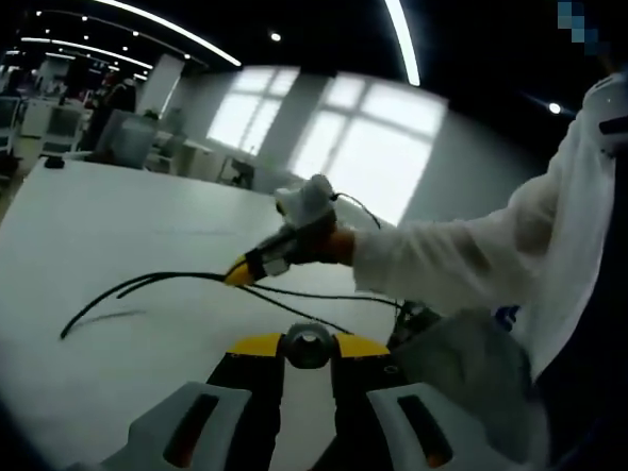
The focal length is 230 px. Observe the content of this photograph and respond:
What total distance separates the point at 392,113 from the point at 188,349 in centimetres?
295.6

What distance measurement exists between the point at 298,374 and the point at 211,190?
3.316ft

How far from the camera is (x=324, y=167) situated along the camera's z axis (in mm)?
2844

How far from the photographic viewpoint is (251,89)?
338.7 cm

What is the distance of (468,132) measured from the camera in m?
1.96

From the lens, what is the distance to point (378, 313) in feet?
2.13

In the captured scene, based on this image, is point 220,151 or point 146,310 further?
point 220,151

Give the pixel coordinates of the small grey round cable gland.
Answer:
(309, 343)

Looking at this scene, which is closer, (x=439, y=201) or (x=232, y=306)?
(x=232, y=306)

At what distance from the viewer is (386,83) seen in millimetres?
2377

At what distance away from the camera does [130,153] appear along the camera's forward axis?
97.5 cm

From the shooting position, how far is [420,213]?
2306 millimetres

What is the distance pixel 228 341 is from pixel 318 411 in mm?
175

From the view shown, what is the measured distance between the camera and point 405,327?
1419mm

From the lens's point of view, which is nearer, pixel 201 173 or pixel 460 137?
pixel 460 137

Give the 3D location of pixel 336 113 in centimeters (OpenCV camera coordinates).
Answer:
(32.0, -165.4, 272.9)

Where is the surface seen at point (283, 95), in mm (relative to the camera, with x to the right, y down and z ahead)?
(-470, -2247, 3089)

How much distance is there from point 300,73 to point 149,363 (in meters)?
3.89
